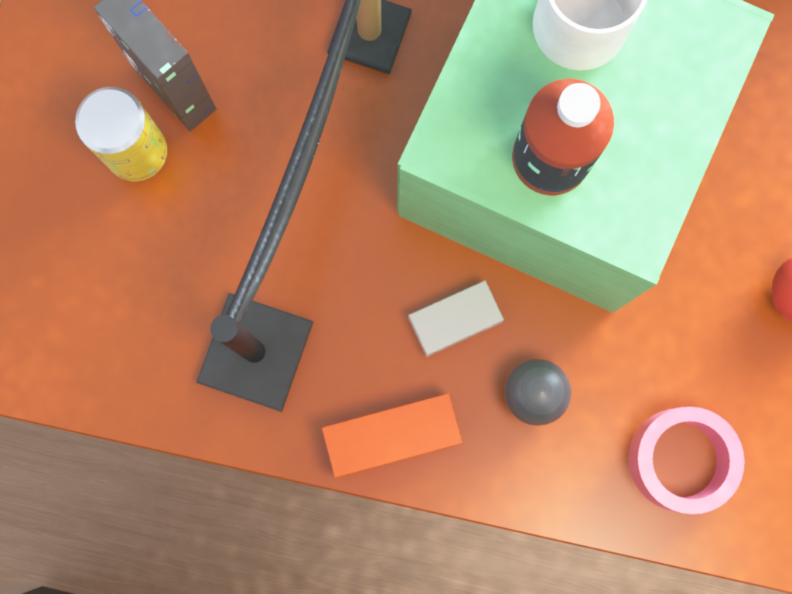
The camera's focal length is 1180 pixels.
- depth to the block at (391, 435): 1157 mm
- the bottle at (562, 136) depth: 901 mm
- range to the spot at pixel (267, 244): 1077 mm
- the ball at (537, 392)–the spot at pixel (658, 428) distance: 127 mm
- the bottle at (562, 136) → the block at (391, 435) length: 388 mm
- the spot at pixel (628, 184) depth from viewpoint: 1031 mm
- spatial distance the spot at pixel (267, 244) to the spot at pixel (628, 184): 328 mm
